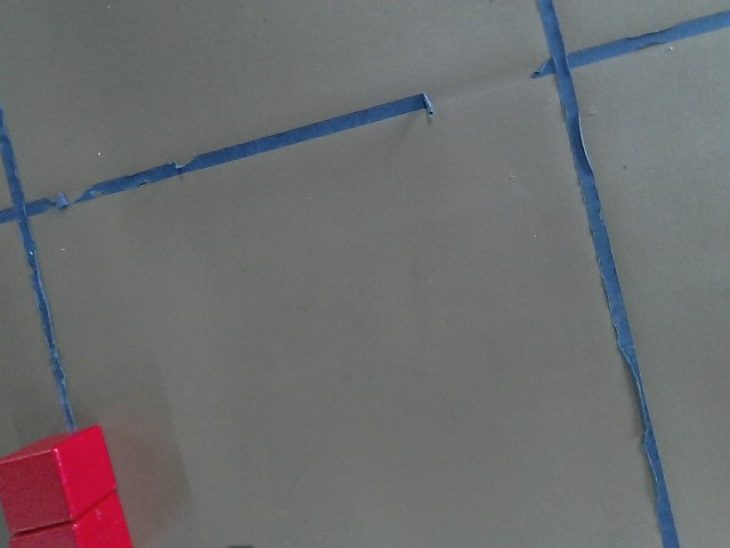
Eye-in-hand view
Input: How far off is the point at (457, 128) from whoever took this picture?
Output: 354 mm.
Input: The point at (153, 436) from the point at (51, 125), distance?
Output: 239 mm.
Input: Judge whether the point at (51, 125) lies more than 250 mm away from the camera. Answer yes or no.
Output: Yes.
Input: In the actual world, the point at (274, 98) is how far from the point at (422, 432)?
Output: 252 mm.
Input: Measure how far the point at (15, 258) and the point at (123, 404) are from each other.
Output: 136 mm.
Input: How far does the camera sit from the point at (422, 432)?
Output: 362 mm.
